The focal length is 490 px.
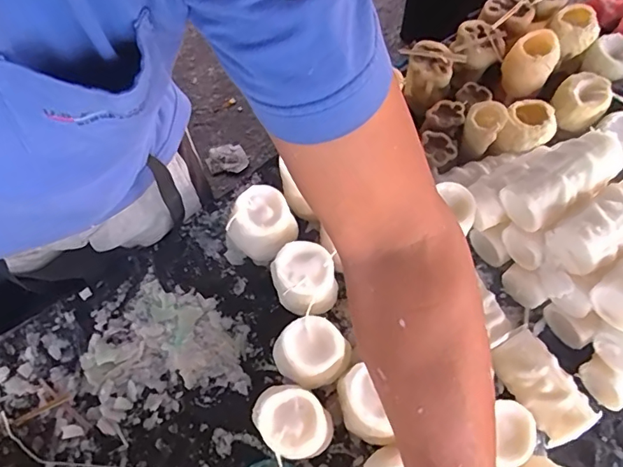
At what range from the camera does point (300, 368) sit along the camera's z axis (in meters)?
0.49

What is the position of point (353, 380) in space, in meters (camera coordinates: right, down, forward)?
(0.041, 0.144, 0.476)

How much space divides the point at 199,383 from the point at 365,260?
34.7cm

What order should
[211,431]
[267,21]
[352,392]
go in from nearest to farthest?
1. [267,21]
2. [352,392]
3. [211,431]

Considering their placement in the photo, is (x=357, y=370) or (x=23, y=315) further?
(x=23, y=315)

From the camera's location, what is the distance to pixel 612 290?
47.0 centimetres

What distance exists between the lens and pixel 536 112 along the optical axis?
2.051 ft

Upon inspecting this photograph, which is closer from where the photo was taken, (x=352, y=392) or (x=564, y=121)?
(x=352, y=392)

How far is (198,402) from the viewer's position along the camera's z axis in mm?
573

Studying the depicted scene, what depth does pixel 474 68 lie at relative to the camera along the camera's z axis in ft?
2.25

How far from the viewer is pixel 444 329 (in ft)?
0.97

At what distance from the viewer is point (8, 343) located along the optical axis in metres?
0.60

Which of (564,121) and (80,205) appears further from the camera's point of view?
(564,121)

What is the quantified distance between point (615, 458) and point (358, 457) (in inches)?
11.16

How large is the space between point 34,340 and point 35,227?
290 millimetres

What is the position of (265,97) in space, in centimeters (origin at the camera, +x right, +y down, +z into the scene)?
(-2.3, -6.7, 24.1)

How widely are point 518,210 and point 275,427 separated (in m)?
0.34

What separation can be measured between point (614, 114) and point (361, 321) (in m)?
0.52

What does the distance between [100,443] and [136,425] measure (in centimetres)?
4.2

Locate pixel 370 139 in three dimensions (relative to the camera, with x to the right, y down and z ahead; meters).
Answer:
(0.033, -0.052, 0.270)

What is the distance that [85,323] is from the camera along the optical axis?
606 mm

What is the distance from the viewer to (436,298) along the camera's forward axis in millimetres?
298

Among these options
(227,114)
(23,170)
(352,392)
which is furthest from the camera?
(227,114)
